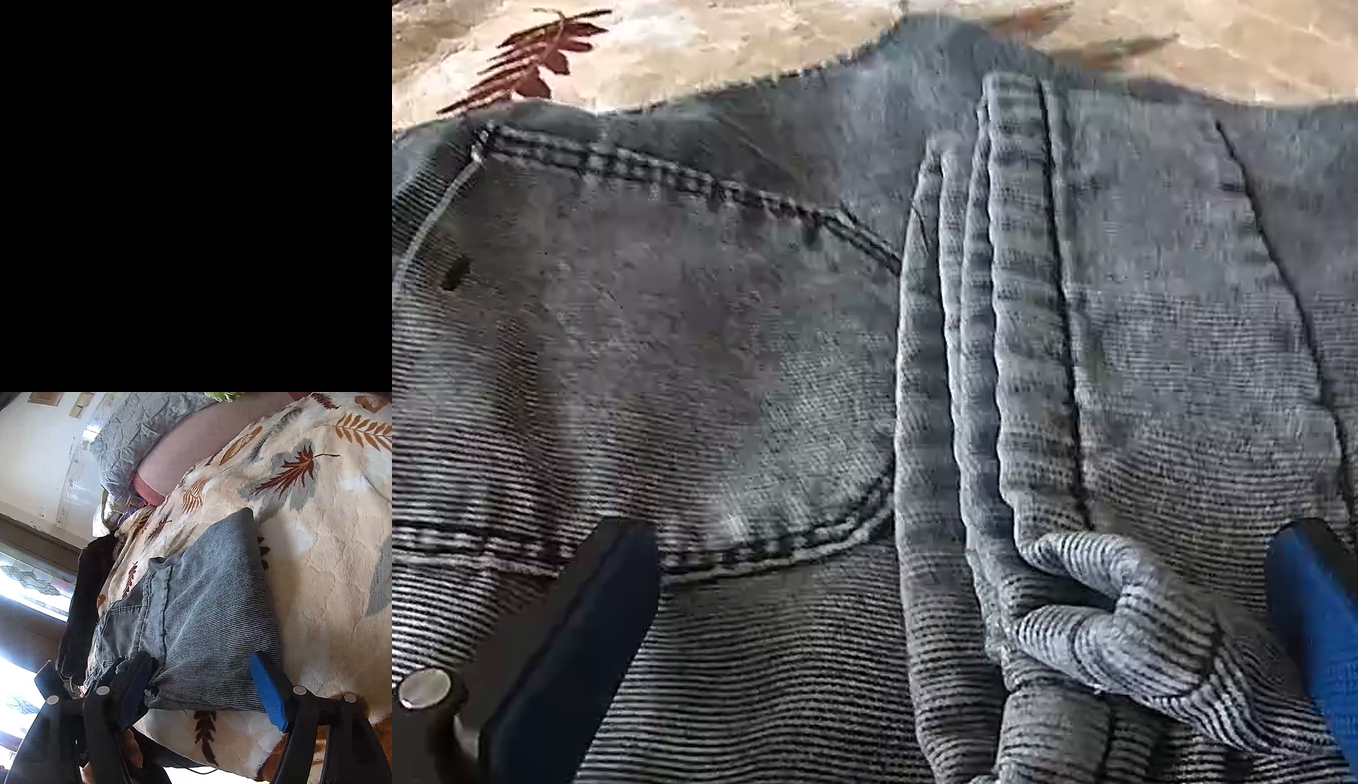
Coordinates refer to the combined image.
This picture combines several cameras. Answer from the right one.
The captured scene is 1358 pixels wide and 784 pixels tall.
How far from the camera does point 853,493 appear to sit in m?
0.133

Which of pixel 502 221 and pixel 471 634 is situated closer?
pixel 471 634

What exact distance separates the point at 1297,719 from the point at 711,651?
84 millimetres

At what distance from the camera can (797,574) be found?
0.405 ft

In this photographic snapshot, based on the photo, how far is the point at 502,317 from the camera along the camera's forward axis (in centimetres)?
14.2

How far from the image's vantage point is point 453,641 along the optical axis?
10.2 centimetres

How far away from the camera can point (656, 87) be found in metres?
0.267

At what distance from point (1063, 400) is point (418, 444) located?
0.114 m

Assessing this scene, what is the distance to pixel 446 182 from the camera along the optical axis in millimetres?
159

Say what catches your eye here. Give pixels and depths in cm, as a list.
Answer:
- bunched hem [1113, 616]: 9.4 cm

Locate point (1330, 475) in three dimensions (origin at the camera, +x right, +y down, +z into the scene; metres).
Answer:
(0.080, 0.017, 0.121)

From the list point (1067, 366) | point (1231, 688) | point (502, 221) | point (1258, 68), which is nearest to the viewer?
point (1231, 688)

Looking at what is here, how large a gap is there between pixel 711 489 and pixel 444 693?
0.205 feet

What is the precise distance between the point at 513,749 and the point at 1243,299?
0.485ft

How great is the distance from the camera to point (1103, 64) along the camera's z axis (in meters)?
0.253

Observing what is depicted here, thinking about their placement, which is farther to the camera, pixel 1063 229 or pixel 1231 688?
pixel 1063 229

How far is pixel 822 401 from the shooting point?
14.7 cm

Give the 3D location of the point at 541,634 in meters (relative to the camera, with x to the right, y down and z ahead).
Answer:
(-0.043, 0.031, 0.089)
